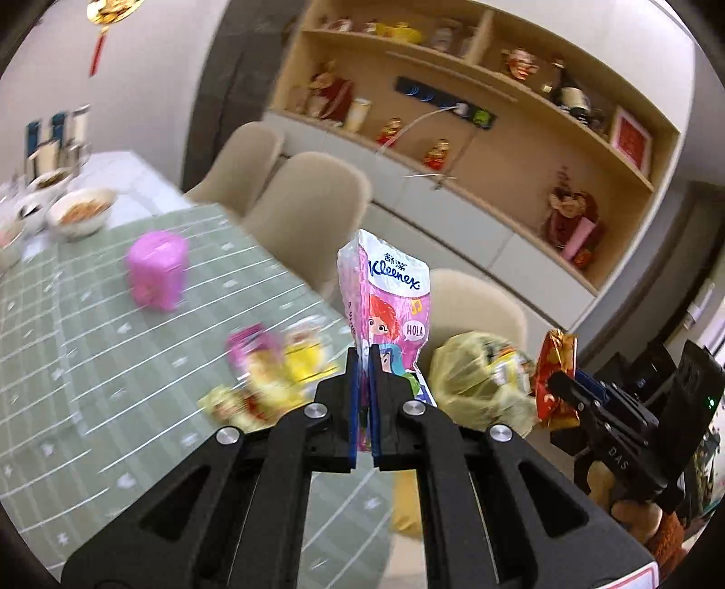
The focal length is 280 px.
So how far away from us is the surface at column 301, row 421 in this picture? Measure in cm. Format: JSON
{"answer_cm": 7.4}
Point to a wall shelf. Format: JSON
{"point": [499, 113]}
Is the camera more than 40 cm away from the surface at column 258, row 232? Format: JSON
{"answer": true}
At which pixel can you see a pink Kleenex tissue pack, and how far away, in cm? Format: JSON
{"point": [390, 304], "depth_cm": 14.2}
